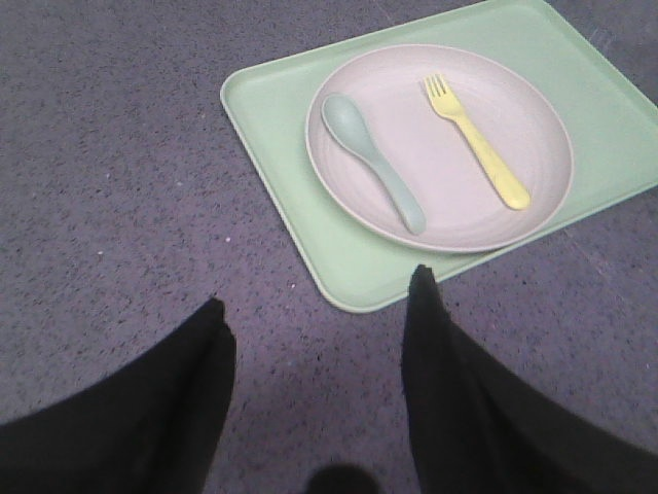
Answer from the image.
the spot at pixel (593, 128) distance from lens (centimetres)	47.4
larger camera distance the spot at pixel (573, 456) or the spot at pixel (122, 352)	spot at pixel (122, 352)
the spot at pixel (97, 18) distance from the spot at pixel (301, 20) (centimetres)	20.9
